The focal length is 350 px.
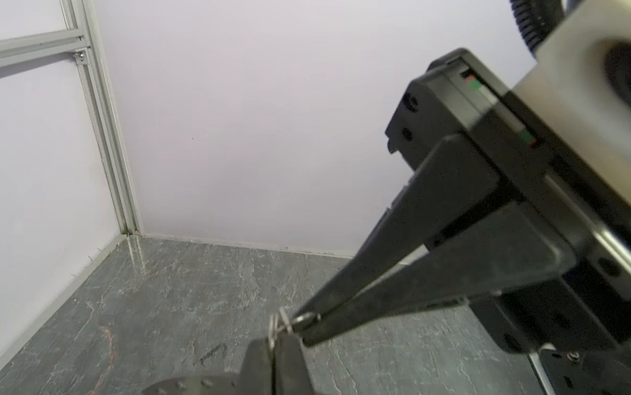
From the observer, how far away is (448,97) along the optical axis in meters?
0.114

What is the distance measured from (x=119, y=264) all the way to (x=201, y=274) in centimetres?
17.4

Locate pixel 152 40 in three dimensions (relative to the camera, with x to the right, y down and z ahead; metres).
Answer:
(-0.301, -0.272, 0.596)

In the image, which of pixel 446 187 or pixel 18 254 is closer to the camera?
pixel 446 187

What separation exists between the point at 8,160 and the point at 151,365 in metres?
0.367

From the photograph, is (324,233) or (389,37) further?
(324,233)

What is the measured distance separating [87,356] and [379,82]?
0.598m

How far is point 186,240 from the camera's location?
0.728 m

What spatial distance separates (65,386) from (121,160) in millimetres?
411

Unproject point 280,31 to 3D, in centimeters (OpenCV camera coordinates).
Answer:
(-6.1, -26.3, 57.2)

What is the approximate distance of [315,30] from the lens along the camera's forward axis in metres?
0.567

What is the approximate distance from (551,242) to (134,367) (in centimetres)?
53.8

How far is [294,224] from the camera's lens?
0.741 metres

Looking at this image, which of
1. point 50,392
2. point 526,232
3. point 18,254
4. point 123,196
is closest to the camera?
point 526,232

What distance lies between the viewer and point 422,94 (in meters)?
0.116

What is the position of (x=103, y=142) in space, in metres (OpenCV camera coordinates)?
(-0.445, -0.106, 0.682)

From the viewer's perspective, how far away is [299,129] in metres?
0.647

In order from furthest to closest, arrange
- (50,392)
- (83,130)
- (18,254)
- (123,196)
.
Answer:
(123,196)
(83,130)
(18,254)
(50,392)

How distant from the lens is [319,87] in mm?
610

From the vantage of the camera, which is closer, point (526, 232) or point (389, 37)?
point (526, 232)

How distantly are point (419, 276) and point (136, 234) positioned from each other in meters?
0.773

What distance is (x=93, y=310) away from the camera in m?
0.565

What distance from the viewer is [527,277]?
107 mm
